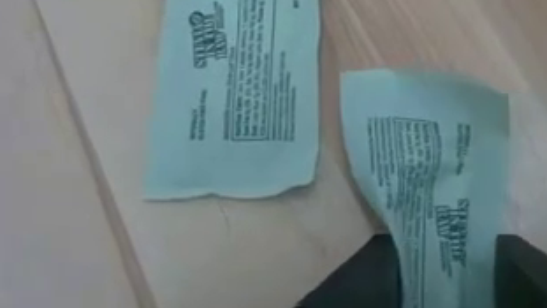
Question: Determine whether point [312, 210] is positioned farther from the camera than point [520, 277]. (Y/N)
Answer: Y

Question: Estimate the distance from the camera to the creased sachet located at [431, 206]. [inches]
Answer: Roughly 4.4 in from the viewpoint.

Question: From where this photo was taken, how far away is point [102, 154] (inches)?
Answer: Roughly 5.1 in.

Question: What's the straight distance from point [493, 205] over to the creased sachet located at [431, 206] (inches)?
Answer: Around 0.5 in.

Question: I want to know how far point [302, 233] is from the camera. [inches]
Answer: Maybe 4.6 in.

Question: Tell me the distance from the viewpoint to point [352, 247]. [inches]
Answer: It's roughly 4.5 in from the lens.

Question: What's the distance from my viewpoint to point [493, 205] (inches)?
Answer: It's 4.3 in away.

